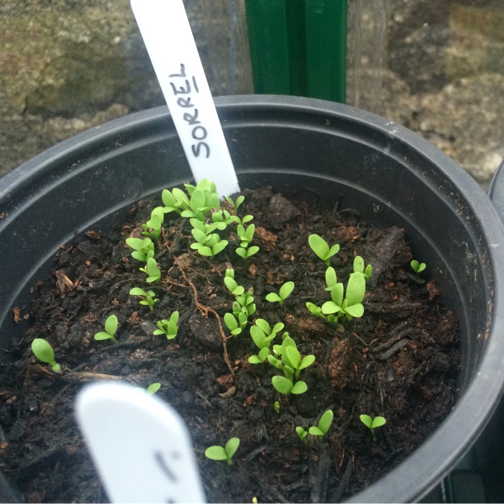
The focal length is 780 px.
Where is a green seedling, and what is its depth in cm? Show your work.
Position in the image: (290, 358)
Endpoints: (273, 348), (304, 368)
Apparent size = √((304 - 273)² + (368 - 348)²) = 37 px
Physical size ≈ 1.2 cm
Depth = focal length · physical size / apparent size = 780 · 1.2 / 37 = 25.3 cm
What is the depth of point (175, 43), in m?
0.285
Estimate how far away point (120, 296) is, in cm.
29.7
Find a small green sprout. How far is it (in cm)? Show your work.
Position in the image: (349, 299)
Endpoints: (329, 314), (365, 277)
Apparent size = √((365 - 329)² + (314 - 277)²) = 52 px
Physical size ≈ 1.8 cm
Depth = focal length · physical size / apparent size = 780 · 1.8 / 52 = 27.0 cm
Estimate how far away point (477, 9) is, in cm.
35.9
